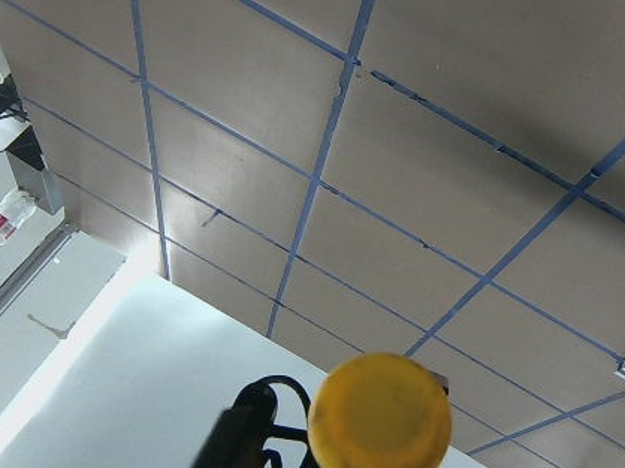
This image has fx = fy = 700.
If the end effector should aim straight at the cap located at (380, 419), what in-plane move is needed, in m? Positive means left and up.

0.021, -0.008

